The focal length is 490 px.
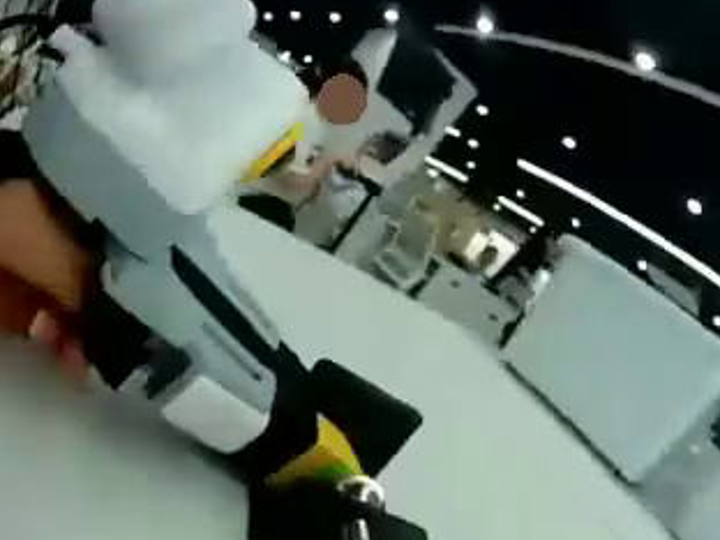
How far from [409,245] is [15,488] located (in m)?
3.472

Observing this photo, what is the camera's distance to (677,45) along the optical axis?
96.39 inches

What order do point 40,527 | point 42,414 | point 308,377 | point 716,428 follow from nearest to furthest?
point 40,527 → point 42,414 → point 308,377 → point 716,428

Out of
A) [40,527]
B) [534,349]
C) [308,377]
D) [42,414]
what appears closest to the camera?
[40,527]

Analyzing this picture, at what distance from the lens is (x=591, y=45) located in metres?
3.190

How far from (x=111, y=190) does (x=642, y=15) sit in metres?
3.476

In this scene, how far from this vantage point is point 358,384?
174 millimetres

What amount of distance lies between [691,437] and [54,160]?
2.908ft

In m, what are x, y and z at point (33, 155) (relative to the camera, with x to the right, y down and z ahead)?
(-0.089, -0.036, 0.110)

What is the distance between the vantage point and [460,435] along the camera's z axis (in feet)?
1.207

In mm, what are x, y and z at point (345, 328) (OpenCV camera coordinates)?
(-13, 52, 429)

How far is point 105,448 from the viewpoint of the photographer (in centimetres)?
13.2

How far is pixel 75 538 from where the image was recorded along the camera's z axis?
95 millimetres

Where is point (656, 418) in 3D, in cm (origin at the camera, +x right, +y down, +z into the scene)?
(47.1, 21.8, 64.1)

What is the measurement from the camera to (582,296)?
80.3 centimetres

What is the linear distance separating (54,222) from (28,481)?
2.76 inches

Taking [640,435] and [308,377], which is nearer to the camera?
[308,377]

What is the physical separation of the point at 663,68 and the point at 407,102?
2111mm

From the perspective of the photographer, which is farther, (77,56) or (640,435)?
(640,435)

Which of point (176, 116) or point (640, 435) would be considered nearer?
point (176, 116)

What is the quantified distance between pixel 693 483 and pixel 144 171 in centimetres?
83.8

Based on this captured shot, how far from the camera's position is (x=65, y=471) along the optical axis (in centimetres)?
11.3

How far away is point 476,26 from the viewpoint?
403.0 centimetres
